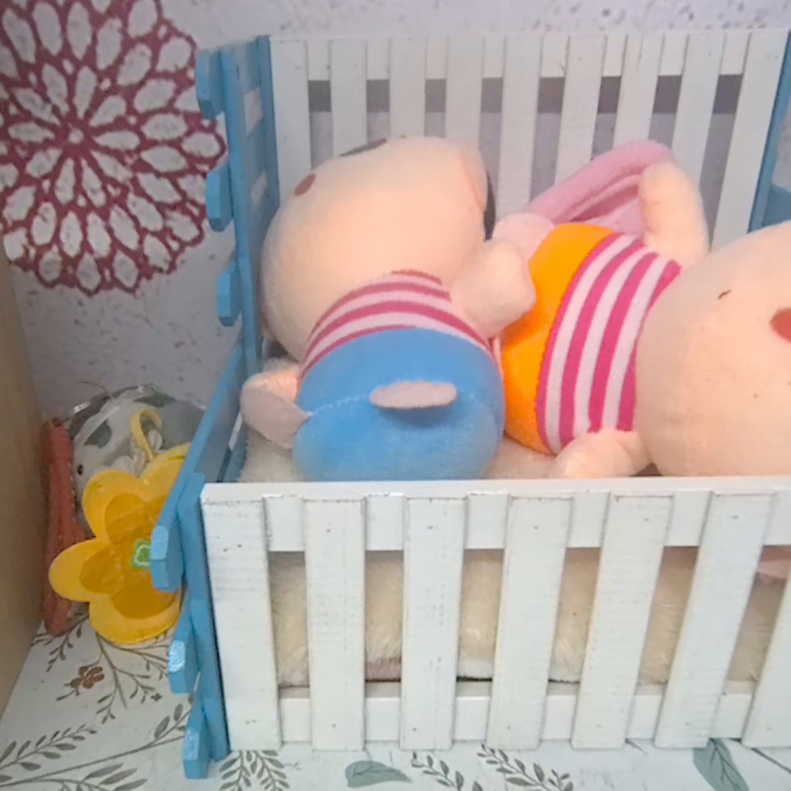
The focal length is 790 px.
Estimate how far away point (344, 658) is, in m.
0.27
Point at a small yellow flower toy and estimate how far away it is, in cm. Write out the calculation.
Pixel: (97, 570)
Endpoints: (114, 642), (118, 469)
Apparent size = √((118 − 114)² + (642 − 469)²) = 173 px
Real size ≈ 7.1 cm
Depth = focal length × real size ÷ apparent size = 790 × 7.1 ÷ 173 = 32.4 cm
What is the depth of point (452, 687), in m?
0.28
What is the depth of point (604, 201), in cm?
40.5
